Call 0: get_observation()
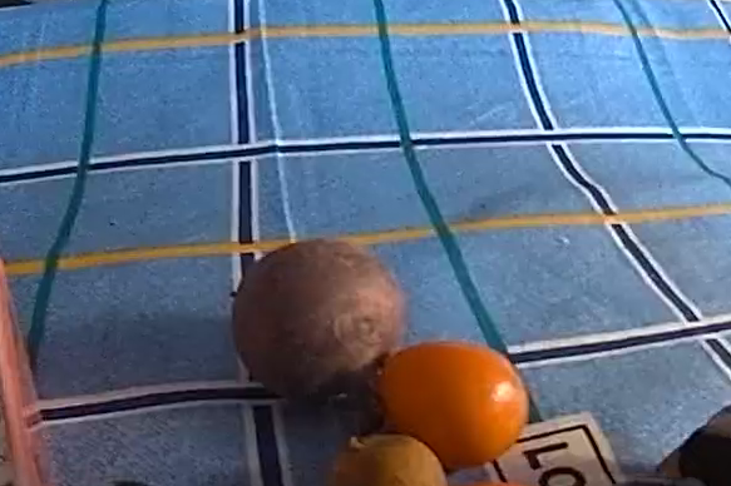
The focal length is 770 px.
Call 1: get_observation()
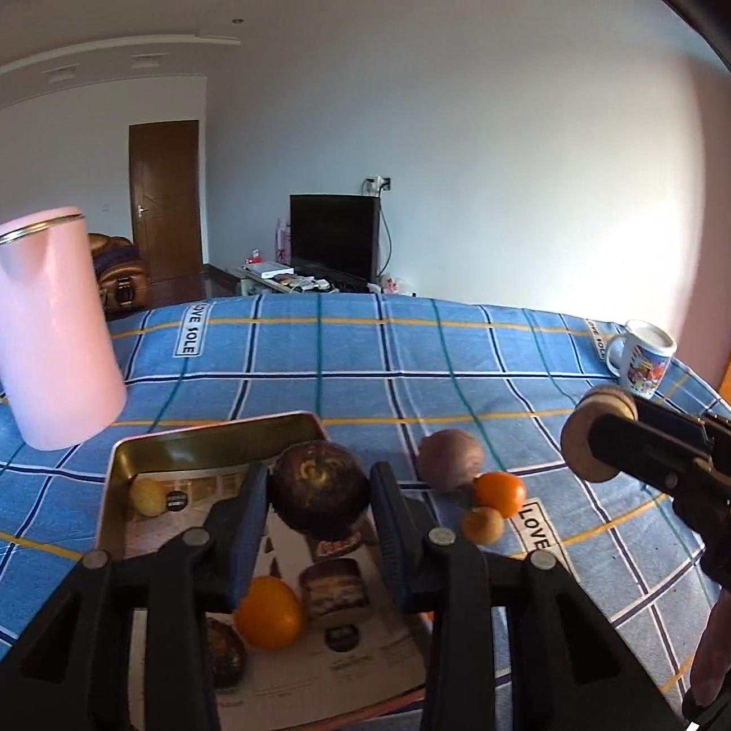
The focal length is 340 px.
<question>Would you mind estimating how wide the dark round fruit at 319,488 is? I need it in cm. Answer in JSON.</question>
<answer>{"result_cm": 3.6}</answer>
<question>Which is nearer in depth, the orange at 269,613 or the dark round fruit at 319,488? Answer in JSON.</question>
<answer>{"result": "dark round fruit"}</answer>
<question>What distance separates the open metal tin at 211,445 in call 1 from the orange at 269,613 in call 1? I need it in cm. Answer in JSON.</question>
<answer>{"result_cm": 13.6}</answer>
